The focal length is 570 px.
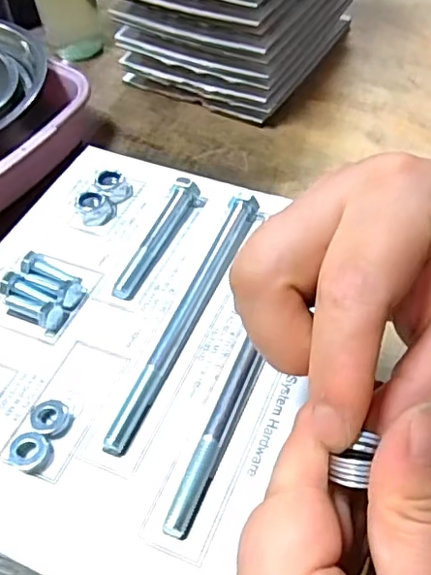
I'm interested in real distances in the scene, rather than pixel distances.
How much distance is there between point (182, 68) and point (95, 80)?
0.465 ft

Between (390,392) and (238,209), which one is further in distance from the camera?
(238,209)

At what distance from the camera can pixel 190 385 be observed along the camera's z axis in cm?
25.8

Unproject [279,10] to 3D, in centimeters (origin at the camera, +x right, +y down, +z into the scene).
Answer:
(6.0, -25.8, 55.1)

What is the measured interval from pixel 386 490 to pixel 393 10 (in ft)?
2.49

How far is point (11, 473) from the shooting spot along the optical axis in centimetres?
23.7

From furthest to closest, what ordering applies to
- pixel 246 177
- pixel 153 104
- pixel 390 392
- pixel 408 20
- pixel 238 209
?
pixel 408 20, pixel 153 104, pixel 246 177, pixel 238 209, pixel 390 392

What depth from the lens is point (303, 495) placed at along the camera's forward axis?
0.15 m

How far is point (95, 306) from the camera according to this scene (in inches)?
11.46

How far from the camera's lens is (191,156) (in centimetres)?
60.9

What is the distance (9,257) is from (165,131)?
1.211ft

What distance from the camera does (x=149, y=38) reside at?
0.62 meters

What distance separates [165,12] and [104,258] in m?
0.38

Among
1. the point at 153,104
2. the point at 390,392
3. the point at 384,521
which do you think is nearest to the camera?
the point at 384,521

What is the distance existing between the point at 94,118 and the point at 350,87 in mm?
289

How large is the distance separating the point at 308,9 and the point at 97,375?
501 mm

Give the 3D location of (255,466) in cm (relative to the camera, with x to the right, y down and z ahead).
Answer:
(1.6, 7.3, 23.0)

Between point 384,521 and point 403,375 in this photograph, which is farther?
point 403,375

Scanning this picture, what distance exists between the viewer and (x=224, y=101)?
0.63m

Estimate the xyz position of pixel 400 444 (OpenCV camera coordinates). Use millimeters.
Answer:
(48, 41, 145)

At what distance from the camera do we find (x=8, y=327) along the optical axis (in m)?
0.29

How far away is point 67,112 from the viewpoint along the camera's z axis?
559mm

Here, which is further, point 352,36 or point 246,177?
point 352,36
